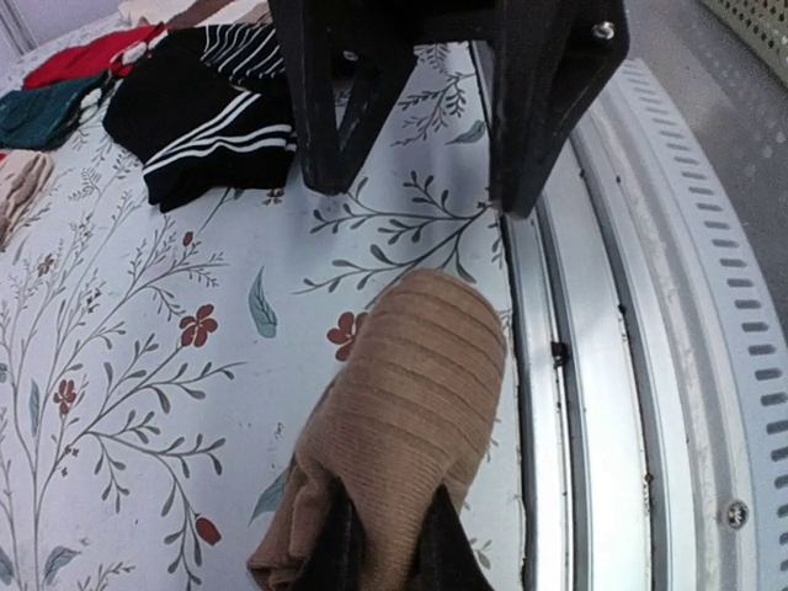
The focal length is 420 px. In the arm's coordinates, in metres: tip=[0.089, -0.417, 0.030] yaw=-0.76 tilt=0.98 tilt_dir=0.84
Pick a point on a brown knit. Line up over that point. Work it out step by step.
Brown knit: at (400, 427)
Where the gripper would land: (391, 502)
Gap right in the image ≈ 0.002 m
Gap up in the image ≈ 0.015 m
Image right, in the arm's axes = (cos(yaw), sin(yaw)) = (cos(-0.76), sin(-0.76)) = (0.725, -0.689)
Image up, in the arm's axes = (-sin(yaw), cos(yaw)) = (0.689, 0.725)
Move = gap right · image right + gap up · image up = 0.002 · (0.725, -0.689) + 0.015 · (0.689, 0.725) = (0.012, 0.009) m
Goal = tip + move = (0.089, -0.417) + (0.012, 0.009) = (0.101, -0.408) m
Distance to move = √(0.012² + 0.009²) = 0.015 m
Lined up before moving (within 0.02 m)? 0.015 < 0.02, so yes
